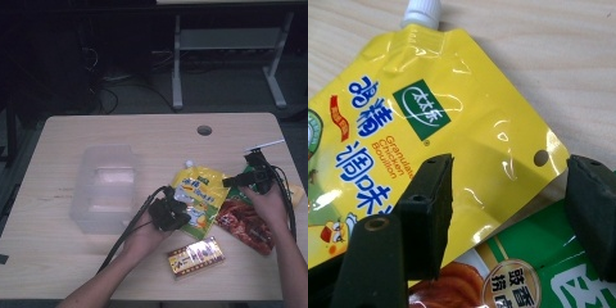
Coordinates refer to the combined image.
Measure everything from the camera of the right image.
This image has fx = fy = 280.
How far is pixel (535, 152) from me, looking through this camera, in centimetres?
I'd estimate 12.2 centimetres.

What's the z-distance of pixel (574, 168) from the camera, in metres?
Approximately 0.088 metres.

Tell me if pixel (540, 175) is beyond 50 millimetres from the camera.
yes

